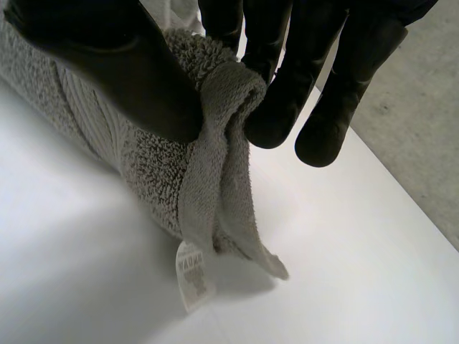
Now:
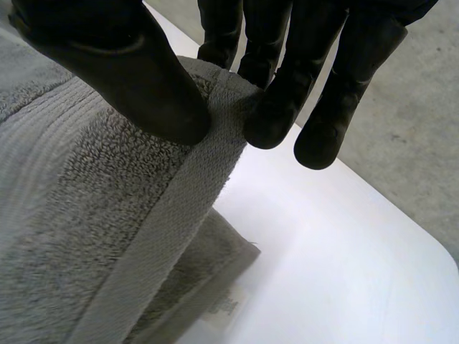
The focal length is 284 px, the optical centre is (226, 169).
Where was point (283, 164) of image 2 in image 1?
[352, 183]
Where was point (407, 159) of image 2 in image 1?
out of view
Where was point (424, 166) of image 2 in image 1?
out of view
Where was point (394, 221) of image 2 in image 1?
[456, 267]
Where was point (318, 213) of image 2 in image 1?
[384, 244]
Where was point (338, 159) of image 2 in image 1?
[401, 187]
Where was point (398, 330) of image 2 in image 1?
out of view
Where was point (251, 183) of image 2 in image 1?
[323, 199]
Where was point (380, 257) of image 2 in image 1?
[443, 306]
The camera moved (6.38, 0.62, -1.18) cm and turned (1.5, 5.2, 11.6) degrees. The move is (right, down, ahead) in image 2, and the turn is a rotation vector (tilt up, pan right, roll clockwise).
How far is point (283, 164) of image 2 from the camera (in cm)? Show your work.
Same point in image 1: (352, 183)
Lens distortion: small
With the camera's turn undone = (352, 183) rotated by (-1.5, -5.2, -11.6) degrees = (323, 168)
Shift in x = 323 - 283 = 40 px
Pixels from centre = 323 - 226 = 97 px
Depth = (focal length * move right - pixels from centre * move ahead) / shift = (284 * 6.38 - 97 * (-1.18)) / 40 = (1811.92 - (-114.46)) / 40 = 1926.38 / 40 = 48.2 cm
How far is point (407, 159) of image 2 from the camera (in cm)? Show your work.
Same point in image 1: out of view, so can't triangulate
Depth ~ 55.8 cm
